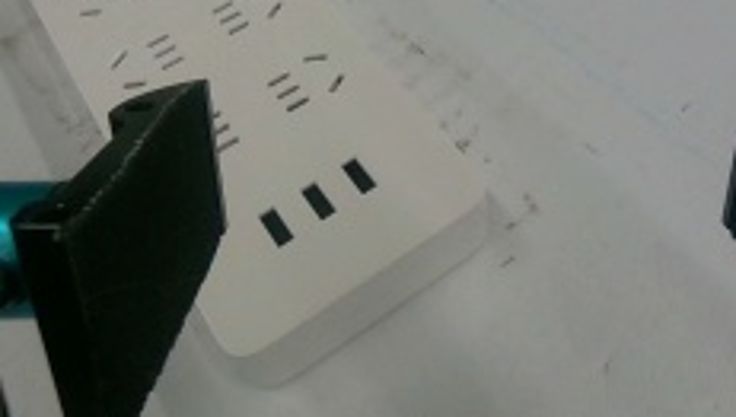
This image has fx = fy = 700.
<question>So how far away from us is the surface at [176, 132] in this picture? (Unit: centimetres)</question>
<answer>roughly 9.9 cm</answer>
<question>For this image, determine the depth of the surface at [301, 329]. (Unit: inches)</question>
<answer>roughly 7.3 in</answer>
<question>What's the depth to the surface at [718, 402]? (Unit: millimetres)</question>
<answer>roughly 188 mm</answer>
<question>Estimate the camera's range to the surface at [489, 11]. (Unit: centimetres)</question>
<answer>roughly 26.8 cm</answer>
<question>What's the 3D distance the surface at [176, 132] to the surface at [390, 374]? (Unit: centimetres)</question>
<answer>roughly 12.5 cm</answer>
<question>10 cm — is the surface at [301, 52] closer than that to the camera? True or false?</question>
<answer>false</answer>
